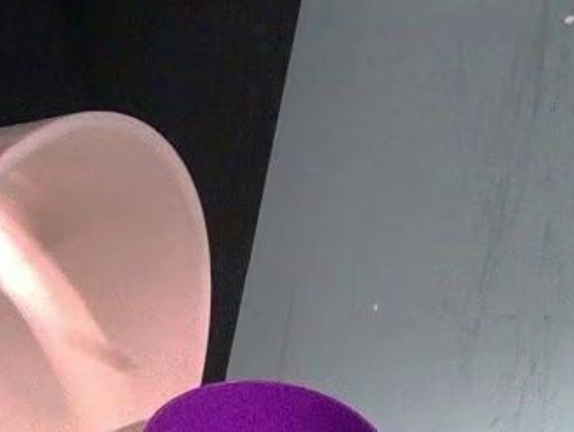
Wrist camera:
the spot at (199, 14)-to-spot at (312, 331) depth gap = 0.399 m
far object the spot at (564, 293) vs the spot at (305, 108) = the spot at (305, 108)
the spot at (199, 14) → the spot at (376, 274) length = 0.447 m
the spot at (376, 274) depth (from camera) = 0.745 m
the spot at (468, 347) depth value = 0.708 m
